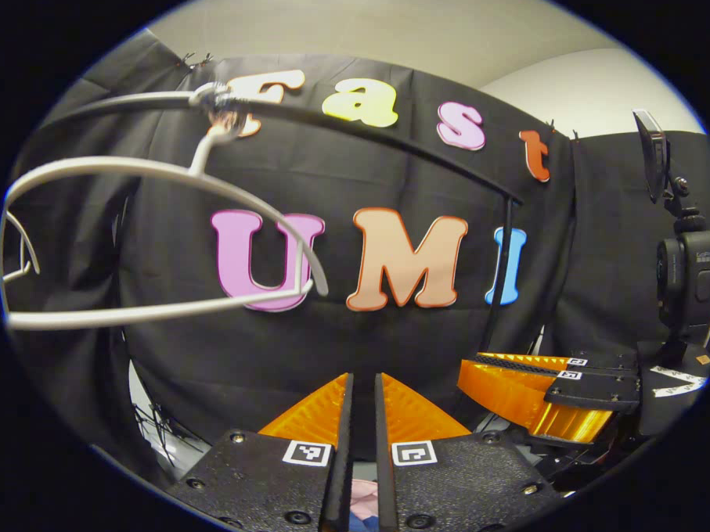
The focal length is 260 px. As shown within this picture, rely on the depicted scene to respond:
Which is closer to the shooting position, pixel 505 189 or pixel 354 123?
pixel 354 123

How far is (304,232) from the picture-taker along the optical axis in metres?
0.587

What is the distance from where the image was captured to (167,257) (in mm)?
550

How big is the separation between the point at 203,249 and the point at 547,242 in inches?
43.53

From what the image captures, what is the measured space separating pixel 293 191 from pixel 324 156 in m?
0.132

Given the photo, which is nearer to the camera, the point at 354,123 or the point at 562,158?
the point at 354,123

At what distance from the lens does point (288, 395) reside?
2.055ft

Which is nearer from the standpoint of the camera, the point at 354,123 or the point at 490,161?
the point at 354,123

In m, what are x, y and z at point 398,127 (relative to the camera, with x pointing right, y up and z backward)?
(0.120, 0.459, -0.622)

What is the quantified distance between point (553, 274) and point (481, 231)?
0.400 meters

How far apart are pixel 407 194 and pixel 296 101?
47.6cm

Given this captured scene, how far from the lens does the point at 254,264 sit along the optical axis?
0.591 metres

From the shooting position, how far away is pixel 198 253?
1.850 feet

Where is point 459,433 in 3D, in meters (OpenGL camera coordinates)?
(0.044, -0.084, -0.079)

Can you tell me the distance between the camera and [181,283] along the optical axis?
0.561m

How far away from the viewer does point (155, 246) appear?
21.34 inches

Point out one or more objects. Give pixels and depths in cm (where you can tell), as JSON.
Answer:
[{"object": "mount", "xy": [686, 275]}, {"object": "black rail", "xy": [368, 135], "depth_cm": 20.7}, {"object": "white hanger", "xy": [133, 245]}, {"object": "clothes", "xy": [362, 505]}]

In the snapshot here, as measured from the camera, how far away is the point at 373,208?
60.9cm
